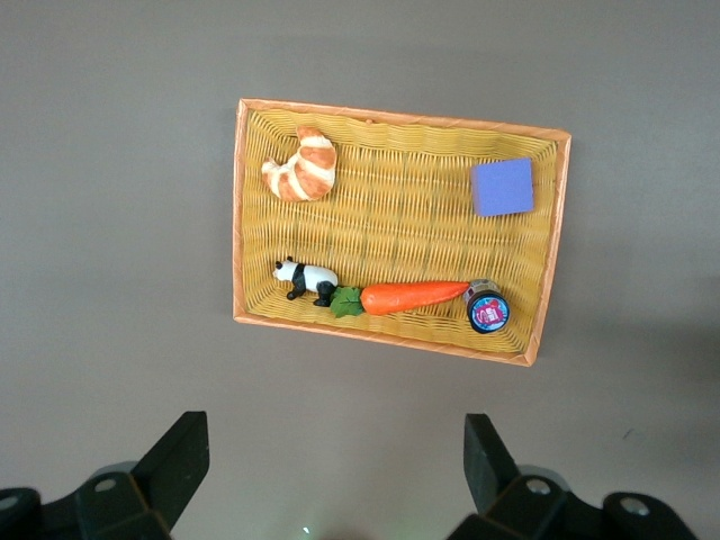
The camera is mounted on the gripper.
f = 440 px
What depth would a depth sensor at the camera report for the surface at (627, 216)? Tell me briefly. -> The surface at (627, 216) is at a depth of 557 millimeters.
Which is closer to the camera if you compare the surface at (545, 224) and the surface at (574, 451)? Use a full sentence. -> Between the surface at (545, 224) and the surface at (574, 451), the lens is nearest to the surface at (545, 224).
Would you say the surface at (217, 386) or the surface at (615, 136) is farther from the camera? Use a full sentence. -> As for the surface at (217, 386) and the surface at (615, 136), the farther away is the surface at (217, 386).
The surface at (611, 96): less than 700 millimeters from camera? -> yes
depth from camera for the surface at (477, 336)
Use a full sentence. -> The photo places the surface at (477, 336) at a depth of 576 millimeters.
